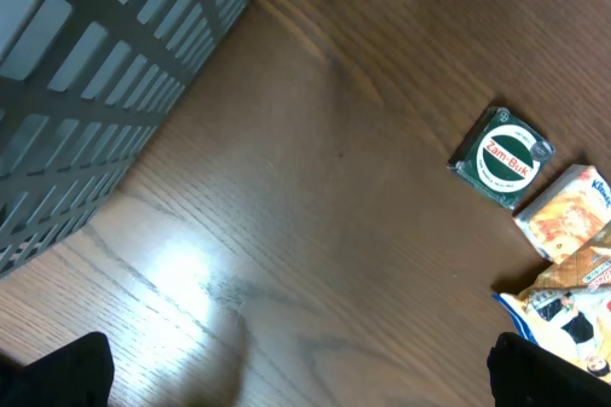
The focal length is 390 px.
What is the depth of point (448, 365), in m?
0.378
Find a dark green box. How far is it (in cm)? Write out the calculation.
Pixel: (500, 158)
Edges: (477, 190), (525, 124)
Size in pixels = √((525 − 477)² + (190 − 124)²) = 82 px
Physical size ≈ 6.7 cm
Depth = focal length × physical size ÷ size in pixels = 390 × 6.7 ÷ 82 = 31.9 cm
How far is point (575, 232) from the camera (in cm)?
33.4
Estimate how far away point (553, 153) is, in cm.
35.3
